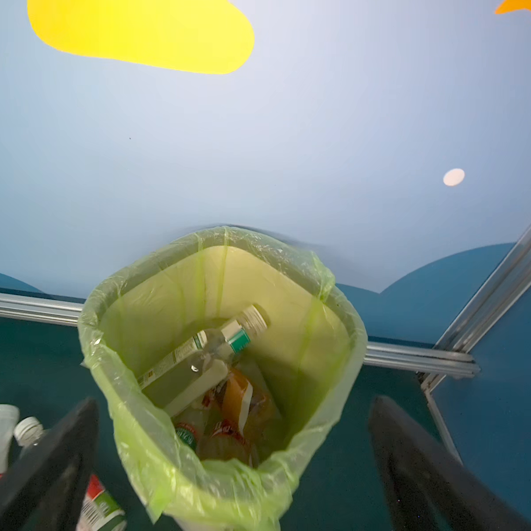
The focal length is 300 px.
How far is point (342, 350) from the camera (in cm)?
32.5
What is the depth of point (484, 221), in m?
0.44
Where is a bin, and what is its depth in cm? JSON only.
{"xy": [96, 322], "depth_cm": 30.2}
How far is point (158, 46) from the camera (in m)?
0.34
